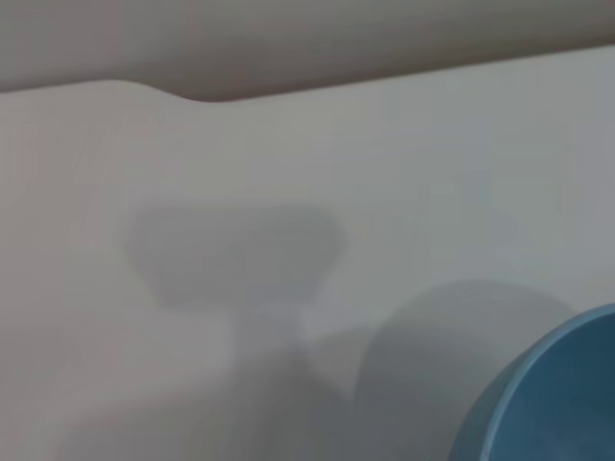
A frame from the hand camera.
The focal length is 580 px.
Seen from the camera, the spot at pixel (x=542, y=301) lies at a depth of 296 mm.
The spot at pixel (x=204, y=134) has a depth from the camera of 330 mm.
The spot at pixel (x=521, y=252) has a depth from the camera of 307 mm.
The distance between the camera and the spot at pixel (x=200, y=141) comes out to 328 mm.
